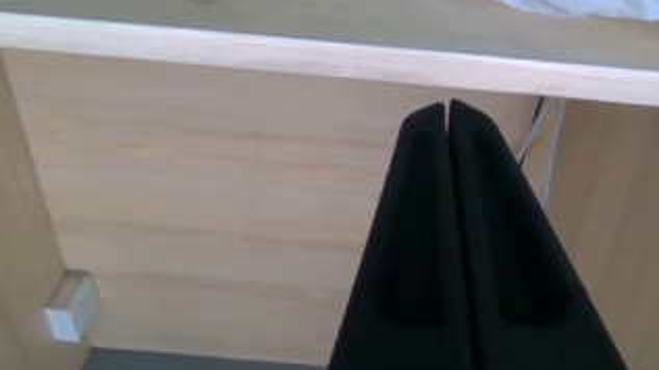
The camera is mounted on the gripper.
Q1. which is deeper pixel (641, 154) or pixel (40, 94)
A1. pixel (40, 94)

Q2. How far back from the lens is pixel (599, 254)? No need to be exact.
A2. about 68 centimeters

Q3. Quick one: pixel (624, 304) nearer the lens than pixel (15, 204)? True or false?
A3. true

Q4. What is the direct line distance between pixel (554, 144) and pixel (161, 90)? No need to be exact.
A4. about 50 centimeters

Q5. What's the range from the camera to pixel (161, 90)? No need to be exact.
A5. about 90 centimeters

Q6. distance camera pixel (554, 144)
No need to be exact.
A6. about 82 centimeters

